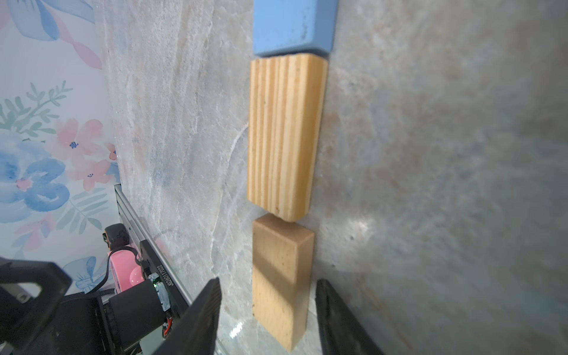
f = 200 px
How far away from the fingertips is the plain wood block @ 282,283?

My estimate: 0.005 metres.

